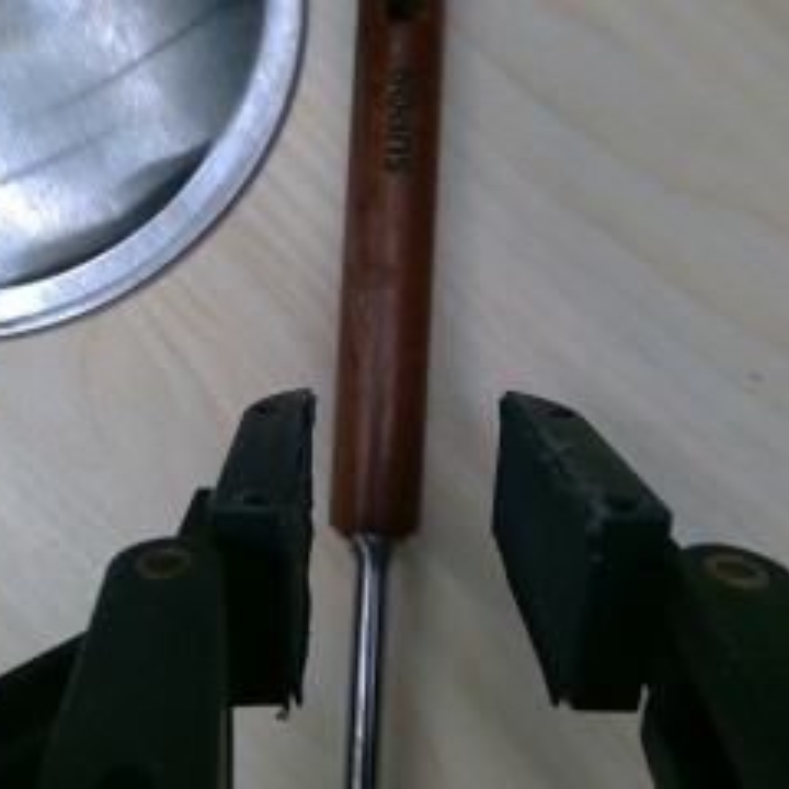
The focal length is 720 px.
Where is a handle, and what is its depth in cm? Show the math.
Pixel: (389, 198)
Edge pixels: (343, 264), (432, 268)
Apparent size = sqrt((432 - 343)**2 + (268 - 264)**2) = 89 px
Physical size ~ 1.8 cm
Distance from the camera = focal length * physical size / apparent size = 720 * 1.8 / 89 = 14.6 cm
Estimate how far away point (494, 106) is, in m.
0.157
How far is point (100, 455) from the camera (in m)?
0.152
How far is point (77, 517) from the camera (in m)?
0.151
